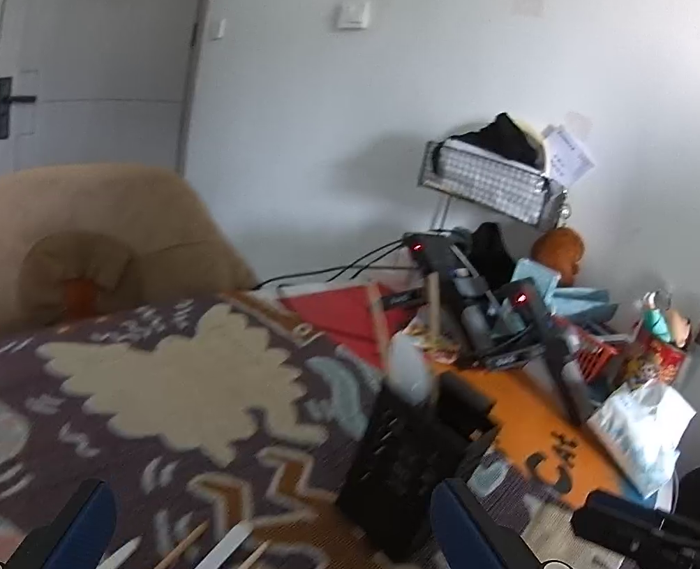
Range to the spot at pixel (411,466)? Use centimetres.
~24.9 centimetres
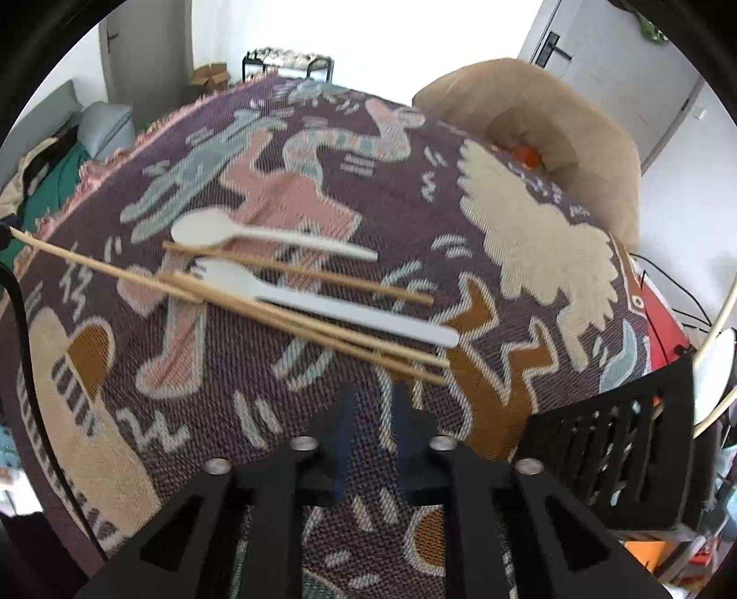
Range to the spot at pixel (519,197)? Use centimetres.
~27.8 centimetres
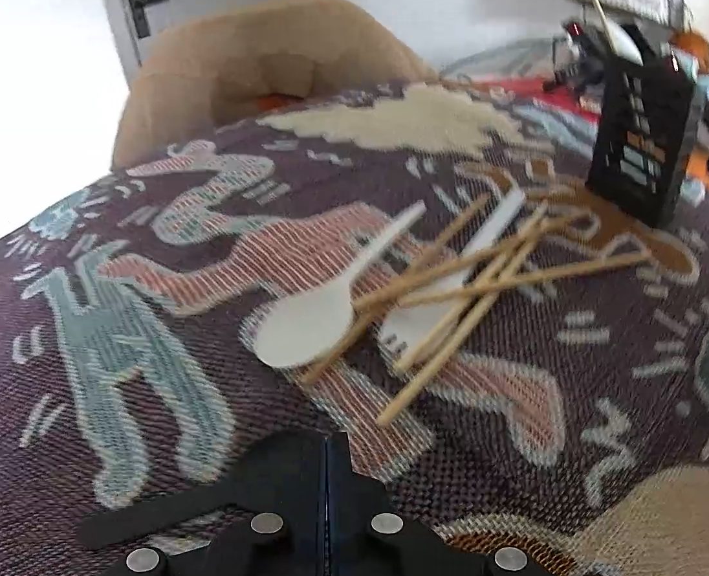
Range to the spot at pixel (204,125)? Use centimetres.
~60.3 centimetres
